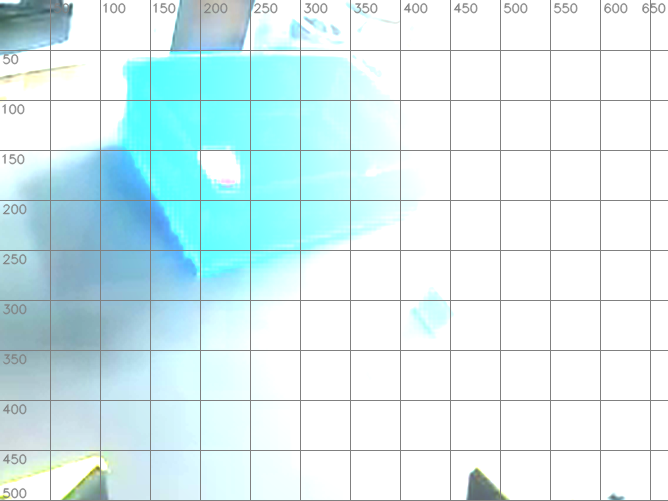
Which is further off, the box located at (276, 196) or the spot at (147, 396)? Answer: The box located at (276, 196).
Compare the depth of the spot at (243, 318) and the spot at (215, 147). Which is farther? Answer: The spot at (215, 147).
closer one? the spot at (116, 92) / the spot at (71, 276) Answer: The spot at (71, 276).
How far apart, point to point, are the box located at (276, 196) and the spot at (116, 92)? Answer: 160.4 cm.
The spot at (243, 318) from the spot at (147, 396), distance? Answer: 8.0 cm.
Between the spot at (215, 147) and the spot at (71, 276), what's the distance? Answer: 17.1 cm.
